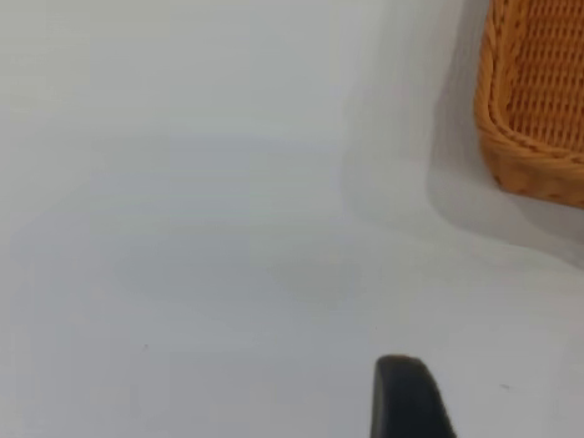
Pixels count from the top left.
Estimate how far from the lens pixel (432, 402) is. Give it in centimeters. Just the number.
10.8

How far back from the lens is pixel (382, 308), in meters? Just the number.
0.505

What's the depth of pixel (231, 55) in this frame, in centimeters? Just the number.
59.7

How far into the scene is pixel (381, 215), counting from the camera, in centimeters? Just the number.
53.6

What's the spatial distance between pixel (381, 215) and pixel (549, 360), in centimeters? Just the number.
14.3

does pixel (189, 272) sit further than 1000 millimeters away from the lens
nope

